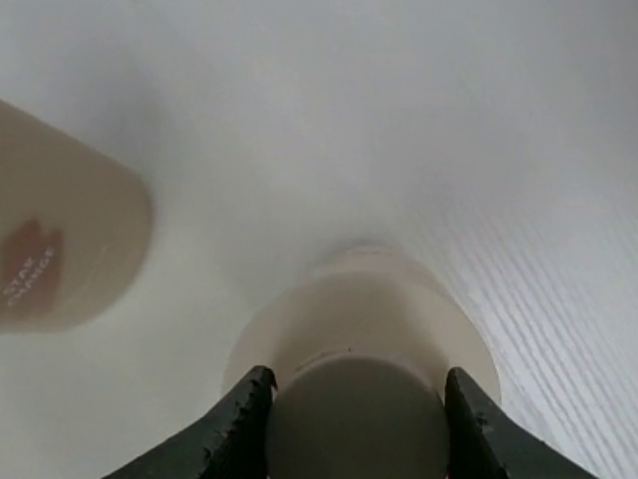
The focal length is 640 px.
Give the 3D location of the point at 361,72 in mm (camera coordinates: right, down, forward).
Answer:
(20, -77, 302)

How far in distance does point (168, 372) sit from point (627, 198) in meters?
0.225

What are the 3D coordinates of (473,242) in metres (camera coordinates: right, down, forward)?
(0.070, 0.002, 0.286)

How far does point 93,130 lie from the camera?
31.5cm

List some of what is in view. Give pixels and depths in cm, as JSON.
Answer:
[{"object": "cream bottle", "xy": [356, 458], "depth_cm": 11.9}]

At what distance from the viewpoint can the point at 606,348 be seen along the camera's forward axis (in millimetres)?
273

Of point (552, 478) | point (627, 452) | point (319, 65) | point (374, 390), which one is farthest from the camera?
point (319, 65)

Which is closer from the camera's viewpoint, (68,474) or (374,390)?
(374,390)

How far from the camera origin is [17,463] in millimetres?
301

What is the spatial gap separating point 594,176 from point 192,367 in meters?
0.204

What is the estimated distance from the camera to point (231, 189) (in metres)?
0.303

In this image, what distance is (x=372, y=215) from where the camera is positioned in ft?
0.962

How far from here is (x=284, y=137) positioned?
30.3 centimetres

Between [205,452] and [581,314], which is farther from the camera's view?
[581,314]

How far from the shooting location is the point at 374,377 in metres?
0.119

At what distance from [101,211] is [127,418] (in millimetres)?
105

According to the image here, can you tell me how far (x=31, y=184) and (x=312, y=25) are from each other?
157 millimetres

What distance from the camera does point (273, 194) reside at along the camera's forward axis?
30.0cm
